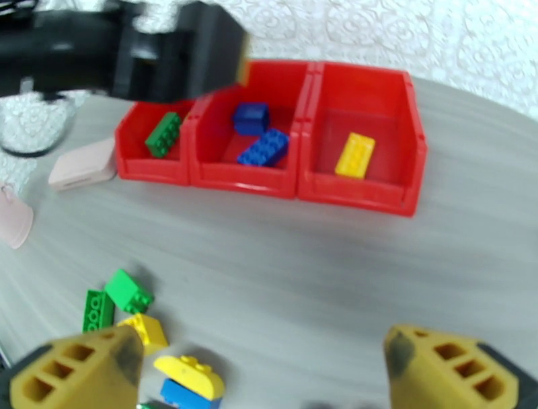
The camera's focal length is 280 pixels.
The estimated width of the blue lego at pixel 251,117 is 4.6 cm.
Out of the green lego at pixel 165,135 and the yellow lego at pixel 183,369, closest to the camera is the yellow lego.
